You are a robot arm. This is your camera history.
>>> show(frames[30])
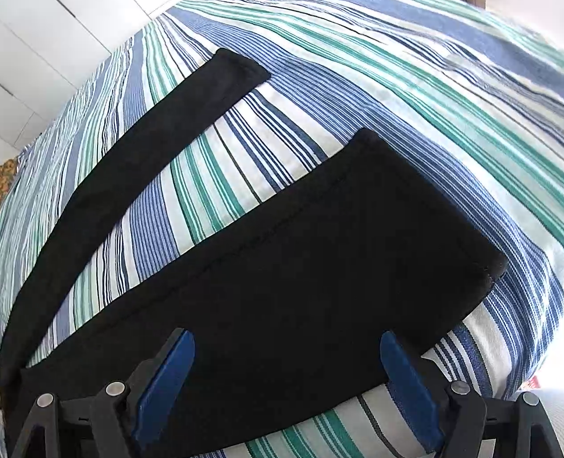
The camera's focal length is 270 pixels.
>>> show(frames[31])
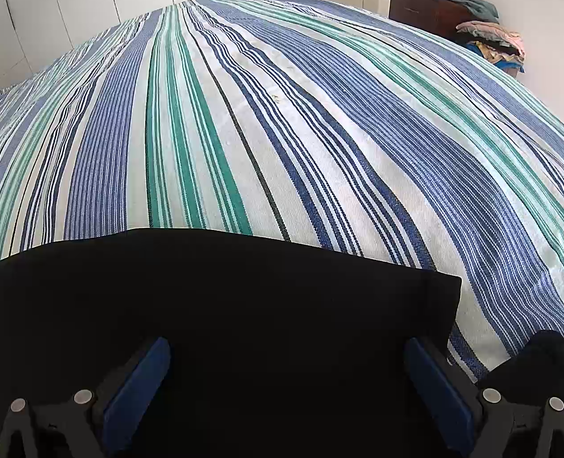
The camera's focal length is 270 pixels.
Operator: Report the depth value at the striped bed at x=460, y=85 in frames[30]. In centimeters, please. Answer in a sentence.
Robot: The distance from the camera to the striped bed at x=460, y=85 in frames[30] is 18.5 cm.
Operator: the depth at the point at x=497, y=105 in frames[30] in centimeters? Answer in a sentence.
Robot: The camera sees the point at x=497, y=105 in frames[30] at a depth of 16.3 cm.
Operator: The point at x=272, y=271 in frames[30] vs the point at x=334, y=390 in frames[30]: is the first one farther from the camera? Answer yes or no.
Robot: Yes.
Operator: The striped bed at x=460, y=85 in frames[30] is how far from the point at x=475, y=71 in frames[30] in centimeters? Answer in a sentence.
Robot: The direct distance between the point at x=475, y=71 in frames[30] and the striped bed at x=460, y=85 in frames[30] works out to 3.7 cm.
